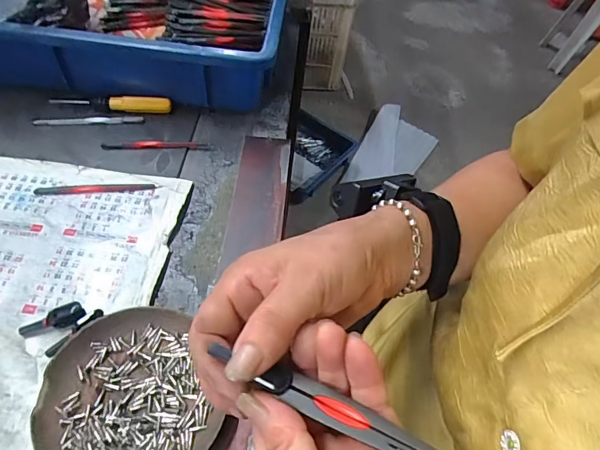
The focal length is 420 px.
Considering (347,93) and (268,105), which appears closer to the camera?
(268,105)

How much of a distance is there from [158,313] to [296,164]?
3.183ft

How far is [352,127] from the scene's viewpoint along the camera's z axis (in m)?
1.571

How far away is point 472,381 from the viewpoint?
0.738 feet

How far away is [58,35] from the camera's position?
402 mm

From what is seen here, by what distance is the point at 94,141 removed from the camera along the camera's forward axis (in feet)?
1.397

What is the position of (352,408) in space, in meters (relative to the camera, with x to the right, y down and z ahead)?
(0.024, 0.083, 0.188)

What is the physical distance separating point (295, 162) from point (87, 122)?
837 millimetres

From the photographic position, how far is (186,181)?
0.397m

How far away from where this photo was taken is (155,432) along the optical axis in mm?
263

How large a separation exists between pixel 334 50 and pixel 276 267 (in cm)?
146.7

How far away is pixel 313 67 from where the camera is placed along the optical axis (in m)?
1.567

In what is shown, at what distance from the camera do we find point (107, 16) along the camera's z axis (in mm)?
567

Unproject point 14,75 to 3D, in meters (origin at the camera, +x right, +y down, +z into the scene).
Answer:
(-0.305, -0.161, 0.447)

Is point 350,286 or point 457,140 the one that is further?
point 457,140

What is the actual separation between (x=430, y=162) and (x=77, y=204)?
48.03 inches

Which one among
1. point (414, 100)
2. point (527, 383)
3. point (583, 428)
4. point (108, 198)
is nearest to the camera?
point (583, 428)

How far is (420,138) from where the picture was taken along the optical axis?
149.3cm

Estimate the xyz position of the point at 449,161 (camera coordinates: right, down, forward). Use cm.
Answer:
(51.1, -21.7, 142.9)

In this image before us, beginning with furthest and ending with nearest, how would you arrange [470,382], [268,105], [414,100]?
[414,100]
[268,105]
[470,382]

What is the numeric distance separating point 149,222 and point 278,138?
6.45 inches

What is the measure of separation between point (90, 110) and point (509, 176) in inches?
16.34
